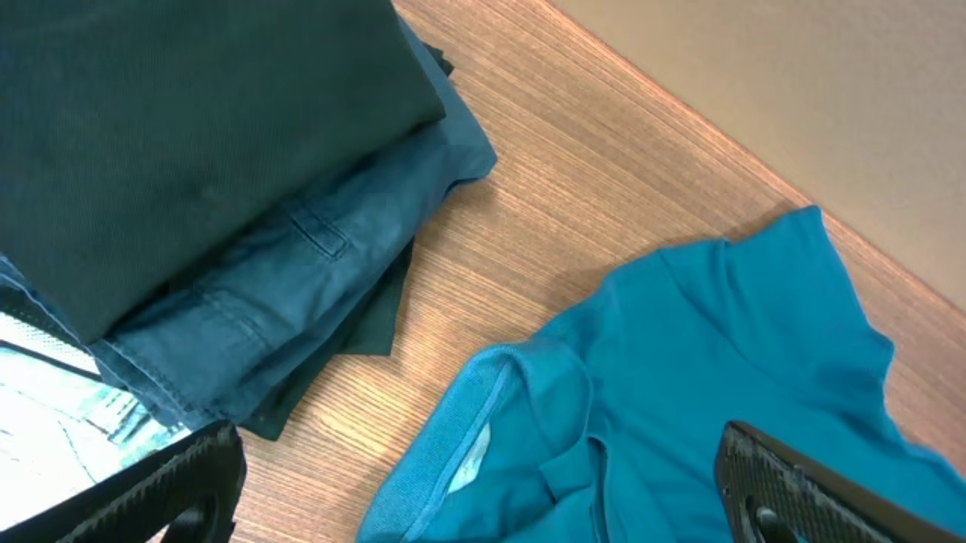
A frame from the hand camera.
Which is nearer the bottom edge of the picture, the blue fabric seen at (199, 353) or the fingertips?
the fingertips
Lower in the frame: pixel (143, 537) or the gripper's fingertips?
pixel (143, 537)
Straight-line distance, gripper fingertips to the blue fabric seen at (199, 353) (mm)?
155 mm
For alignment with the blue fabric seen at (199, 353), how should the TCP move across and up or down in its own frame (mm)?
left by 116 mm, down by 45 mm
